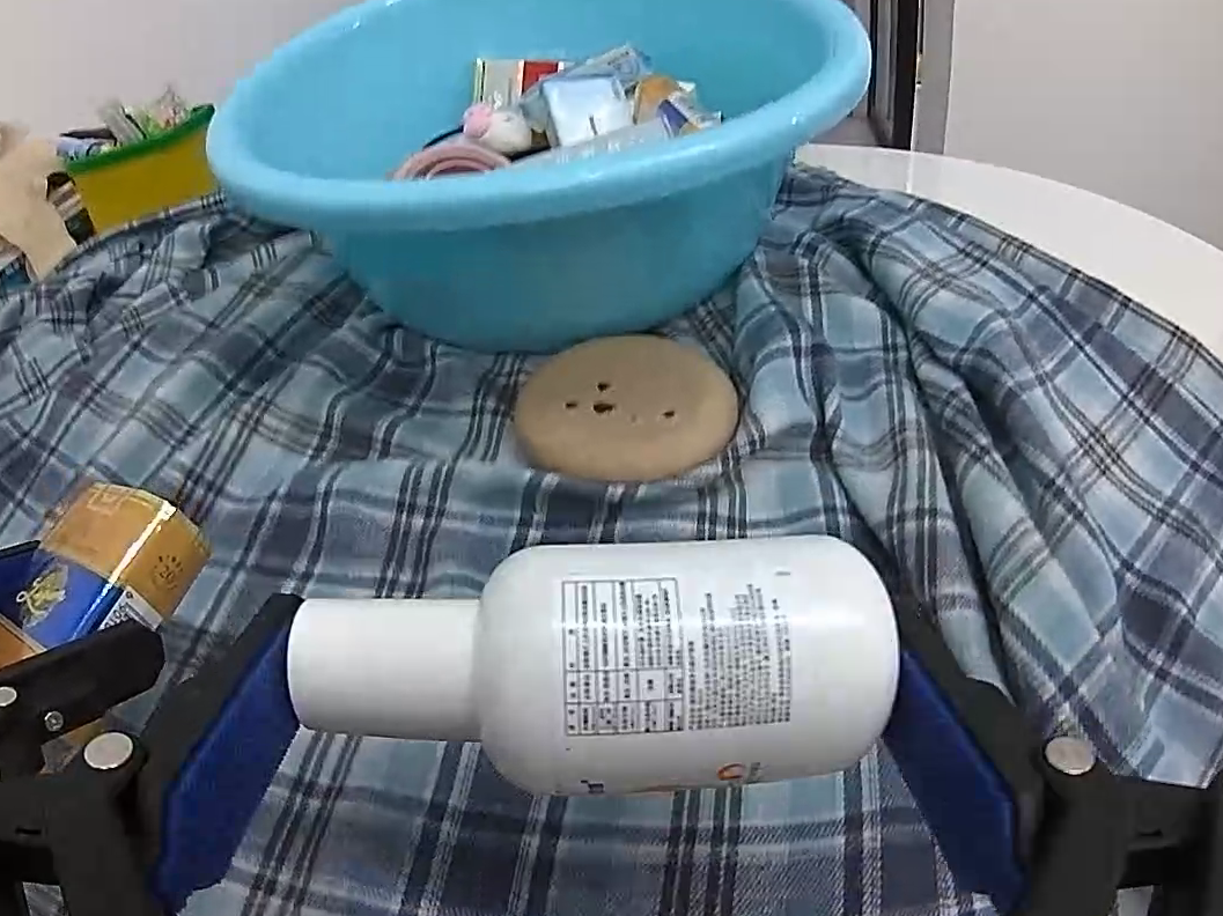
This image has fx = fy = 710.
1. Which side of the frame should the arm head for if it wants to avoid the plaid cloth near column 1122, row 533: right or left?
left
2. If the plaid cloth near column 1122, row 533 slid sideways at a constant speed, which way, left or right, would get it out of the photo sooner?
right
